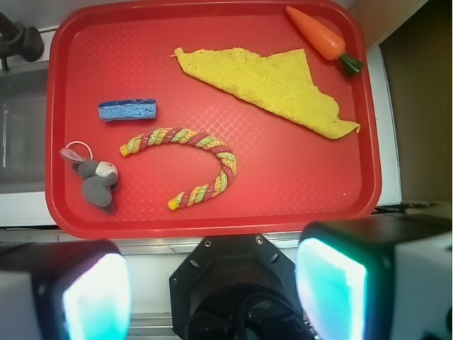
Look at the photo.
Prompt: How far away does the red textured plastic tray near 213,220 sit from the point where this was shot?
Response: approx. 28.8 cm

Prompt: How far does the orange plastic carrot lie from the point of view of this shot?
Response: approx. 29.2 cm

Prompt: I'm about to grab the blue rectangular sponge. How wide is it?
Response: approx. 2.3 cm

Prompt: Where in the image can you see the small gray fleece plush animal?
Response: 97,181

